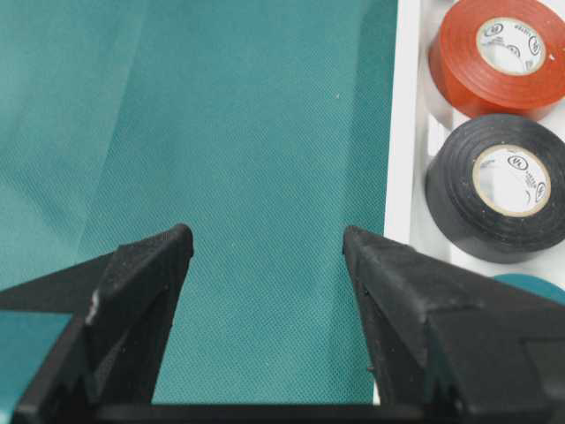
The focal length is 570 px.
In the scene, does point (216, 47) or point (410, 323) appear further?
point (216, 47)

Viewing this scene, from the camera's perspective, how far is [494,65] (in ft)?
0.94

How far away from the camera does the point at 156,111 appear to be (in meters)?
0.29

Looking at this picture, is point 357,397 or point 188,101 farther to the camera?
point 188,101

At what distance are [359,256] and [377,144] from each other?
158 mm

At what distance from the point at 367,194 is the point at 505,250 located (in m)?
0.07

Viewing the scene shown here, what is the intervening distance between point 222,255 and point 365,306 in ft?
0.44

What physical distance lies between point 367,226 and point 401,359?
0.16 meters

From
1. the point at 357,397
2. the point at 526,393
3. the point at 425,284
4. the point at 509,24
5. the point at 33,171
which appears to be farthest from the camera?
the point at 509,24

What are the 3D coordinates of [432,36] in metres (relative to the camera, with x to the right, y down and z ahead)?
(0.083, -0.099, 0.311)

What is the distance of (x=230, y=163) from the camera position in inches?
11.05

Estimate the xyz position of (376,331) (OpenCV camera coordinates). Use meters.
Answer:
(0.022, 0.025, 0.130)

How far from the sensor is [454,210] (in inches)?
10.12

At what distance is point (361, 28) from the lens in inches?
12.36

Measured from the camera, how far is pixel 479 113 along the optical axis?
28.9 cm

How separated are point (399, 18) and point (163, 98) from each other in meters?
0.12

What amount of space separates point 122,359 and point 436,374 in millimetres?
65

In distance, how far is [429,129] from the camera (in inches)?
11.52

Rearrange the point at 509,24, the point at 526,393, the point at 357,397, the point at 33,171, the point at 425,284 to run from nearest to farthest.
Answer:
1. the point at 526,393
2. the point at 425,284
3. the point at 357,397
4. the point at 33,171
5. the point at 509,24

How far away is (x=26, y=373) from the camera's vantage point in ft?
0.25

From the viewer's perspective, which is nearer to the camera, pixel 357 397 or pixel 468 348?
pixel 468 348

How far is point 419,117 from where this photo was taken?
0.962ft

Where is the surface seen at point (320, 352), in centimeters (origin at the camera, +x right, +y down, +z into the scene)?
(1.8, 5.8, 25.1)
